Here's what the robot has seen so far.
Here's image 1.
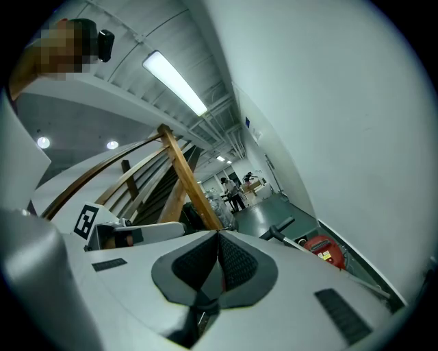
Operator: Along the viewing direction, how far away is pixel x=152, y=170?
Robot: 8.6 feet
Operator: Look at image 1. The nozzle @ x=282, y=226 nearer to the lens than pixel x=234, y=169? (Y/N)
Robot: Y
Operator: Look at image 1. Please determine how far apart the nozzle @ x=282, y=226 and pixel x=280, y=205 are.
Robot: 6.5 feet
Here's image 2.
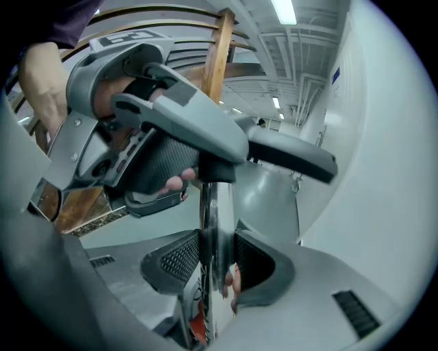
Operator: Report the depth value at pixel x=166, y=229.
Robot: 2.6 feet
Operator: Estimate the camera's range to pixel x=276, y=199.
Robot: 4.5 feet
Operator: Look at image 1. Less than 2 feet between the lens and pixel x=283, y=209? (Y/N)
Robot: N
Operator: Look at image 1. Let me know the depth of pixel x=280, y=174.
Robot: 5.4 feet
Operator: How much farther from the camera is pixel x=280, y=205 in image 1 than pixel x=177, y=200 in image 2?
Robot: 3.6 feet
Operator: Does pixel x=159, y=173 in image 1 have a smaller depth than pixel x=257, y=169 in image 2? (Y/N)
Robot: Y
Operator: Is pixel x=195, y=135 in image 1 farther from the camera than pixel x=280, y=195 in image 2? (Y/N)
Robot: Y
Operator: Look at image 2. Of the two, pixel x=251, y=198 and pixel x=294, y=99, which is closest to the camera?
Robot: pixel x=251, y=198
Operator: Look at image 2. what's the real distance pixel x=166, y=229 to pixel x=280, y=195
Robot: 5.3 feet
